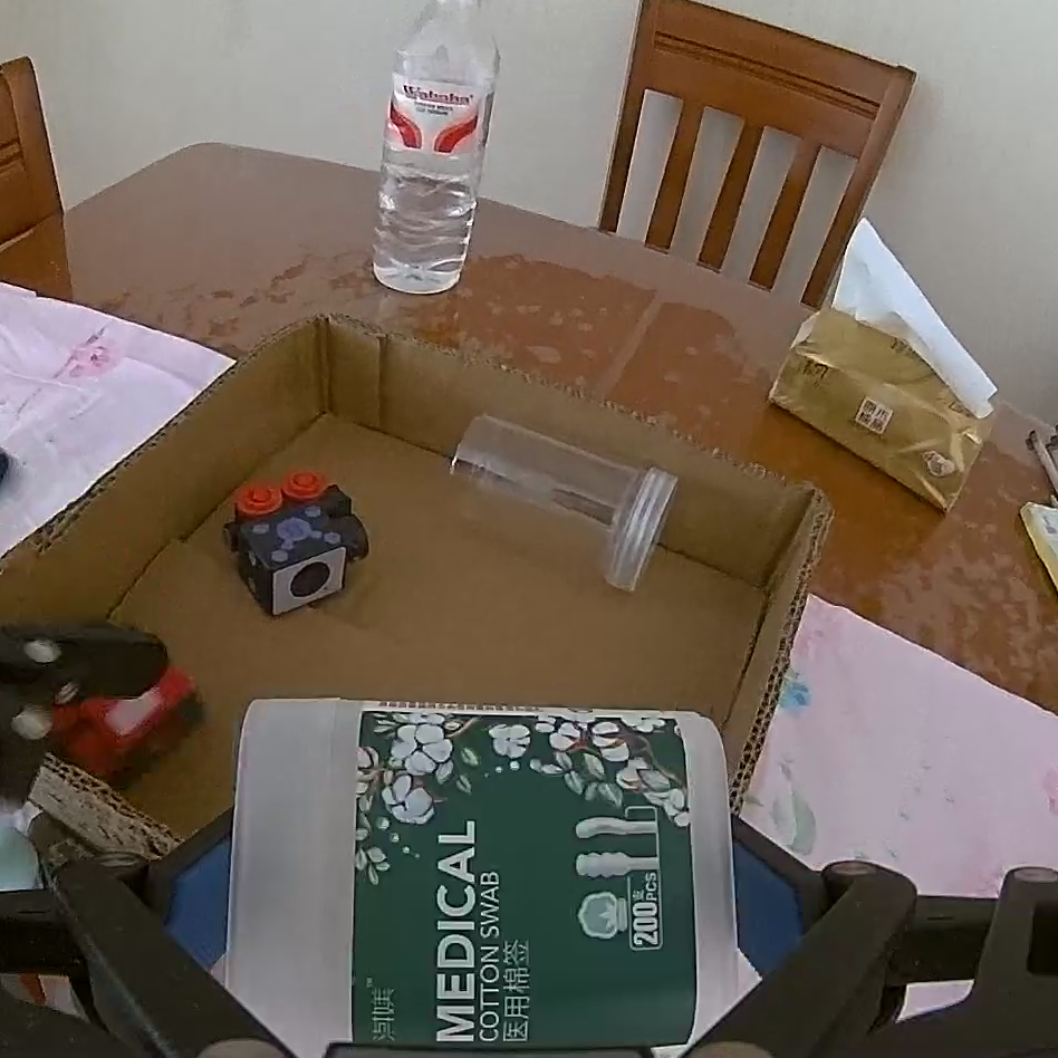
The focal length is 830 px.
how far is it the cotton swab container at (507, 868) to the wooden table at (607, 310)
48.4 cm
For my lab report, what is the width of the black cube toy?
5.2 cm
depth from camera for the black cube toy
30.7 cm
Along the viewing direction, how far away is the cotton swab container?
11.3 cm
